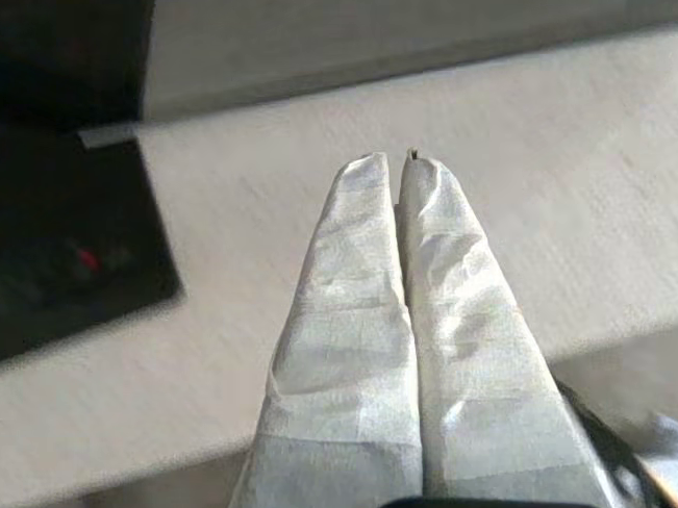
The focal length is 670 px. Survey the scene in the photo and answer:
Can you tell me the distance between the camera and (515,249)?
375mm

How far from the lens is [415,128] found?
38.6cm

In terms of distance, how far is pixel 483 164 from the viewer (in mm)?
376

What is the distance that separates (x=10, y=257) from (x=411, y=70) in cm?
31.6

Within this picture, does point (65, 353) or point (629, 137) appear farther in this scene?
point (65, 353)

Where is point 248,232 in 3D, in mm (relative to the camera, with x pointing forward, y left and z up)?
(421, 57, 14)

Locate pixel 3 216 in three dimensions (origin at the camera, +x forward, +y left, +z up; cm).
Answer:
(47.9, 24.3, 2.8)

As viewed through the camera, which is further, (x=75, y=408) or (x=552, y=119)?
(x=75, y=408)

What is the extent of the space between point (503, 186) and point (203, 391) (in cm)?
22.9

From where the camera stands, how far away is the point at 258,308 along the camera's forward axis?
423 mm

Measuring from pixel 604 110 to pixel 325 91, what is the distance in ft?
0.517

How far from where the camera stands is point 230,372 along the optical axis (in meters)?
0.431

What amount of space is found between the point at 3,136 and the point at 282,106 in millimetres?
219

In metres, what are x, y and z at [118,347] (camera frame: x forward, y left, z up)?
(0.456, 0.150, -0.063)

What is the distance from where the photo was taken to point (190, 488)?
447mm

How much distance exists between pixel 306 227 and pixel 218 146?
7.9 cm

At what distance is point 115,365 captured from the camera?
1.501ft

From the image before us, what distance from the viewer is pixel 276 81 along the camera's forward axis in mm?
368

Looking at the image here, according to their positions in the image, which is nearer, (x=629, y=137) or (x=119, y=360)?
(x=629, y=137)

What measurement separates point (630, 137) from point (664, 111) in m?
0.021

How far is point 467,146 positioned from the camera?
1.240ft
